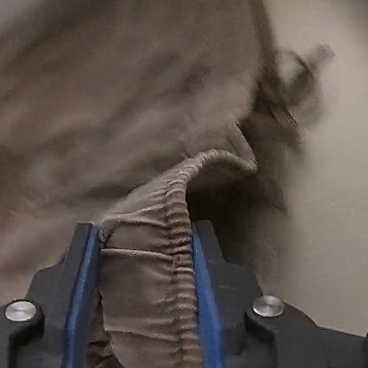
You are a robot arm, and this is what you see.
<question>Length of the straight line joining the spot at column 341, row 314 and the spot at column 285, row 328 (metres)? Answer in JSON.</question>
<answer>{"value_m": 0.115}</answer>
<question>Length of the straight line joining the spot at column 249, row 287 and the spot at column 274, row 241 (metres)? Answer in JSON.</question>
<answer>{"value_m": 0.113}</answer>
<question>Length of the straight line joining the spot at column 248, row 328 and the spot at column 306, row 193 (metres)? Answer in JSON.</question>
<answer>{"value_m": 0.135}</answer>
